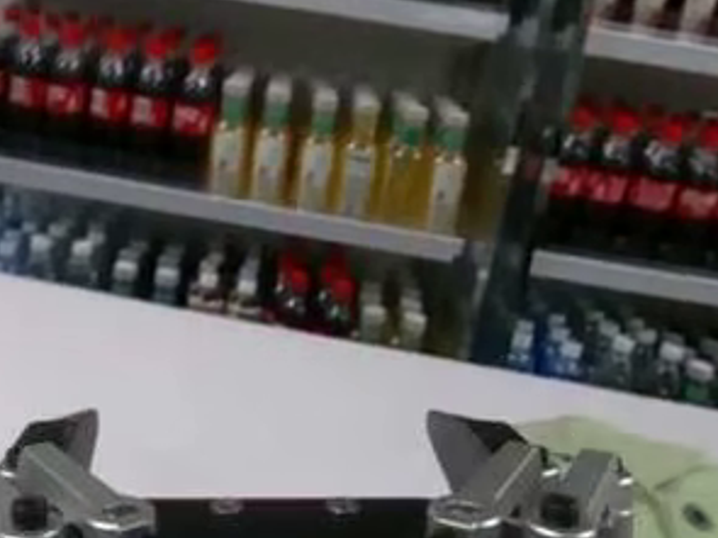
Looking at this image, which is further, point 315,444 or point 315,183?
point 315,183

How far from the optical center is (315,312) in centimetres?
137.8

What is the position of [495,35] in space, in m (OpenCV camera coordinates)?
(0.206, -0.364, 1.274)

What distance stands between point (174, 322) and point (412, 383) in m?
0.183

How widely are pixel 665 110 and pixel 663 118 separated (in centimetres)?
12.7

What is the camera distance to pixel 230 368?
0.559 m

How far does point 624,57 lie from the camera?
127.4 cm

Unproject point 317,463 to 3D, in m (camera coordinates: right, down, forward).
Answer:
(-0.026, 0.113, 0.478)

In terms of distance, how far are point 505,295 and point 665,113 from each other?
1.802 feet

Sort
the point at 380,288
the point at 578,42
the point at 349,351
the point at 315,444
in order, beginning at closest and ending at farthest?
the point at 315,444 < the point at 349,351 < the point at 578,42 < the point at 380,288

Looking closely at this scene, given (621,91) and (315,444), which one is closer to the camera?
(315,444)

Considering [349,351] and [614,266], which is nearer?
[349,351]

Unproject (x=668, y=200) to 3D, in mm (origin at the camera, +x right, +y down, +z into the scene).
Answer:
(483, -112, 1367)

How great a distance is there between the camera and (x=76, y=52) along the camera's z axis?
1.227 meters

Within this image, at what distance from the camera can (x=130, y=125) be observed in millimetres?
1257

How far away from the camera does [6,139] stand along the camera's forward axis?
1257 mm

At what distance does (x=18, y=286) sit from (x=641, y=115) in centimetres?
115.7

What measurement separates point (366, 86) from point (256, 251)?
1.207 ft

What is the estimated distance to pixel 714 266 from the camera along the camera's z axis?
1410 millimetres

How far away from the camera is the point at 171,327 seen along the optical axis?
593mm

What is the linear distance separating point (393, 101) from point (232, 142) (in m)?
0.289

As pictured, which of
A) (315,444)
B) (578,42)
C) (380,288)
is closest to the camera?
(315,444)

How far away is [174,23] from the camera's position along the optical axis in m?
1.477
